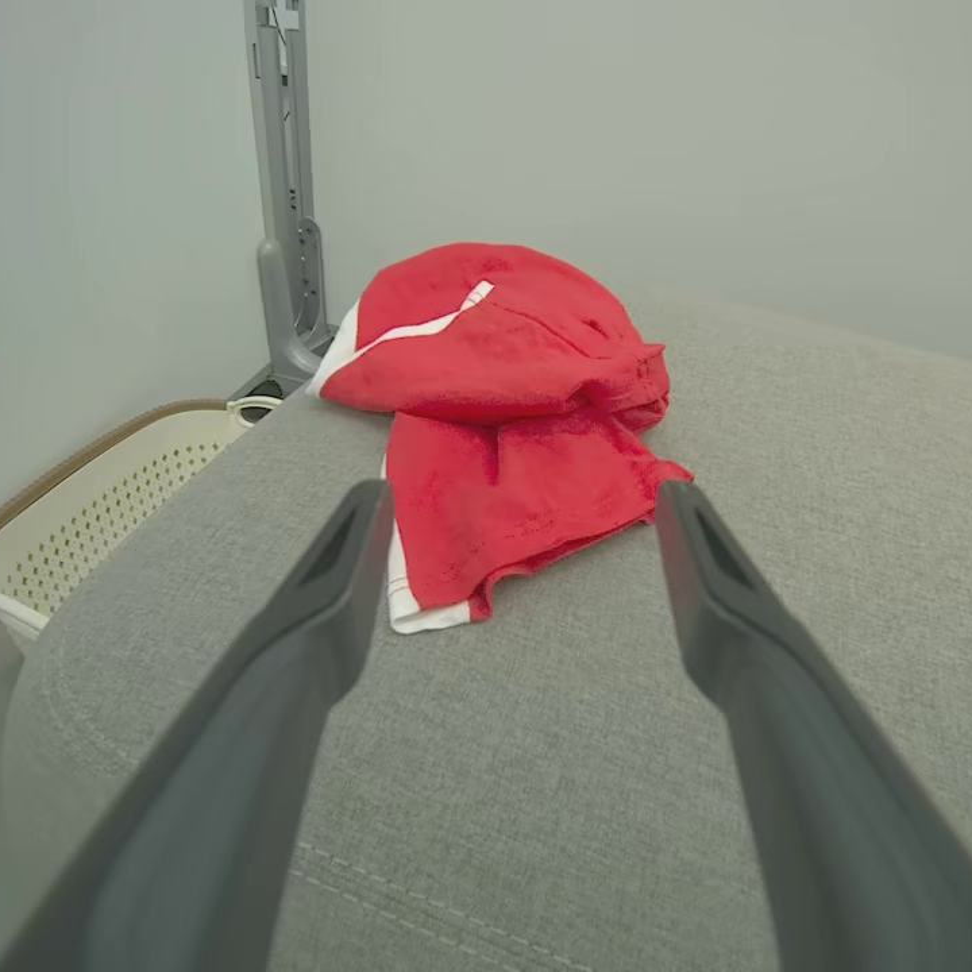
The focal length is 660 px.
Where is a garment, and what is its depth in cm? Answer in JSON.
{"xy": [488, 346], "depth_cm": 34.8}
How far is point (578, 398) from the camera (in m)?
0.30
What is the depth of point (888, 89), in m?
0.65
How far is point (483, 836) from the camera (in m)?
0.20
